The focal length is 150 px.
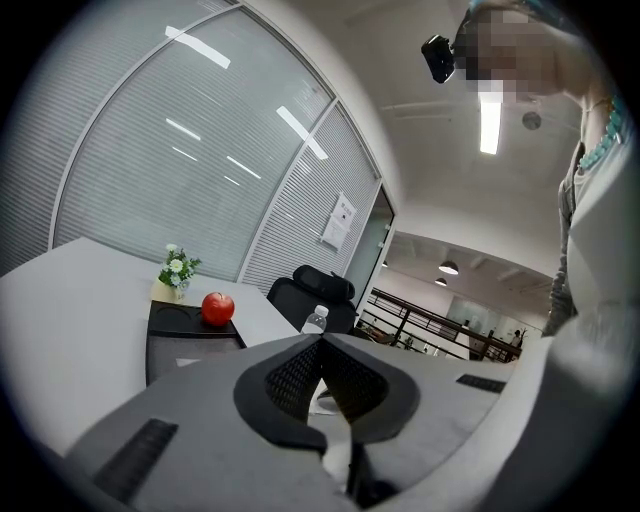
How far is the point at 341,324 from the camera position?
831mm

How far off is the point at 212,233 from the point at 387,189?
2.170 meters

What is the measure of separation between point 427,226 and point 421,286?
3.202 metres

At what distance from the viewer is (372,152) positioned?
1.457 metres

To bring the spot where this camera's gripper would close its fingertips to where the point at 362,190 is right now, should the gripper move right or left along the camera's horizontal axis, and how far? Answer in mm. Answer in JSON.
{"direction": "right", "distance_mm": 449}

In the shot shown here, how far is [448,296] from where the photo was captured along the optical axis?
13.505 feet

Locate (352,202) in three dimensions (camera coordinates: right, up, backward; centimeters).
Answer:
(32.1, 58.4, -150.8)

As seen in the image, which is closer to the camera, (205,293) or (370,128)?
(205,293)

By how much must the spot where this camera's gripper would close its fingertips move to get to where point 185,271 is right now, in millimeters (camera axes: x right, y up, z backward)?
(-422, 12, -255)

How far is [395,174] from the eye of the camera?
204.8cm

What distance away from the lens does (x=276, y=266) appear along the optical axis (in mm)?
1074

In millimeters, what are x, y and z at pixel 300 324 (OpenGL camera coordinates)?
(-123, -385, -824)

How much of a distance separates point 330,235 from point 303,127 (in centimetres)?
91.1

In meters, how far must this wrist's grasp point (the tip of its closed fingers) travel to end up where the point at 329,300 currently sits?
0.788

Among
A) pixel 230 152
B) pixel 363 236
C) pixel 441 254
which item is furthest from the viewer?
pixel 441 254

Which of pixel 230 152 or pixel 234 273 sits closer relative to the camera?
pixel 230 152

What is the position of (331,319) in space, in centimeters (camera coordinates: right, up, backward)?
(5.6, -35.5, -83.1)

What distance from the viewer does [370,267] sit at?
8.205 ft

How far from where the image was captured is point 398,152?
77.19 inches

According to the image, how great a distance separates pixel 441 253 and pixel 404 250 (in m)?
1.176

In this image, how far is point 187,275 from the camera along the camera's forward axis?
41.7 cm

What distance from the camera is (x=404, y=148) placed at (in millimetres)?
2064

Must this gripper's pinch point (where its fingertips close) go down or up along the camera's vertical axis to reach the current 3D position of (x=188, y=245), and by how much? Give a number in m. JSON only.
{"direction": "up", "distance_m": 0.119}

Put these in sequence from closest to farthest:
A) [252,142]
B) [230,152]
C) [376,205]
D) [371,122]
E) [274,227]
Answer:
[230,152], [252,142], [274,227], [371,122], [376,205]

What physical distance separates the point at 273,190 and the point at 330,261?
87.4 cm

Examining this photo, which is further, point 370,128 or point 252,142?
point 370,128

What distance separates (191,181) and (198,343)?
74.9 cm
